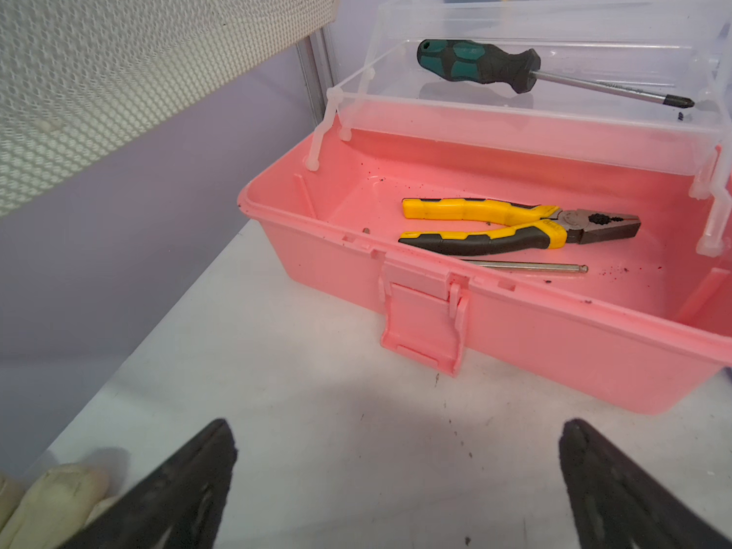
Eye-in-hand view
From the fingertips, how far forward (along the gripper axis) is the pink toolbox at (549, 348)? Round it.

5 cm.

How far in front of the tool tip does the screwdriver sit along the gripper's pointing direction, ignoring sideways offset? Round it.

25 cm.

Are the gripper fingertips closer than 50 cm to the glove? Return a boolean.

True

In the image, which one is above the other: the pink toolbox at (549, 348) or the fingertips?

The pink toolbox at (549, 348).

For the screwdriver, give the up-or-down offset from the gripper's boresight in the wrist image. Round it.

Up: 9 cm.

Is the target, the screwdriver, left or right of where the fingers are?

Right.

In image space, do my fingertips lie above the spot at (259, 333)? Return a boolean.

False.

